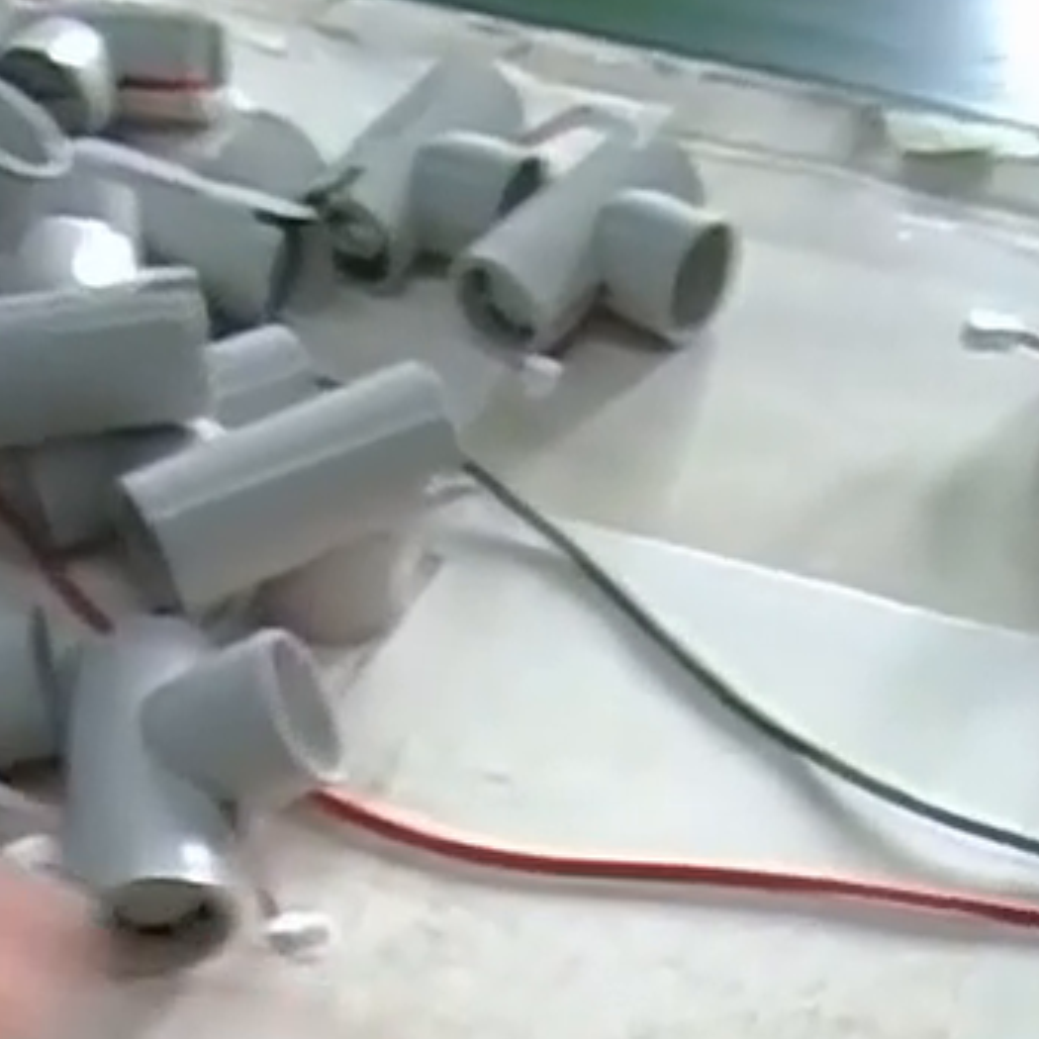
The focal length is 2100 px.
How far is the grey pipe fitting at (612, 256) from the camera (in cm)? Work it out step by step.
Edge pixels: (454, 261), (735, 260)
Physical size ≈ 7.8 cm
Apparent size = sqrt((735 - 454)^2 + (261 - 260)^2) = 281 px
Depth = focal length * physical size / apparent size = 2100 * 7.8 / 281 = 58.3 cm
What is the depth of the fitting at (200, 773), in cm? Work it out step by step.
Edge pixels: (170, 617), (170, 969)
Physical size ≈ 7.6 cm
Apparent size = 969 - 617 = 352 px
Depth = focal length * physical size / apparent size = 2100 * 7.6 / 352 = 45.3 cm
